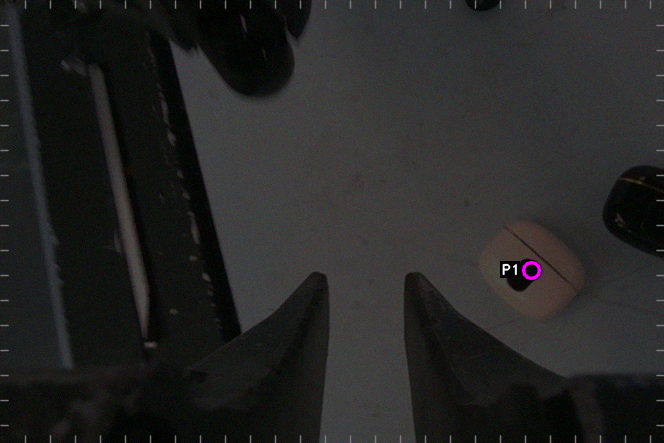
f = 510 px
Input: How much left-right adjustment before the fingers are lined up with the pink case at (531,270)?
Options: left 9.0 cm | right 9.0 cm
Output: right 9.0 cm
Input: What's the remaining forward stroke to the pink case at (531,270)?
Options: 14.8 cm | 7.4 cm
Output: 7.4 cm
